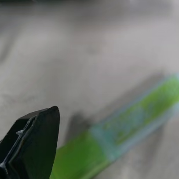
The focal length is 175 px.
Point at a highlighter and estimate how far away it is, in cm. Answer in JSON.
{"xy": [121, 133], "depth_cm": 11.2}
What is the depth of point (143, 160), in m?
0.108
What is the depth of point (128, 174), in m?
0.105
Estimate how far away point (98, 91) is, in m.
0.133
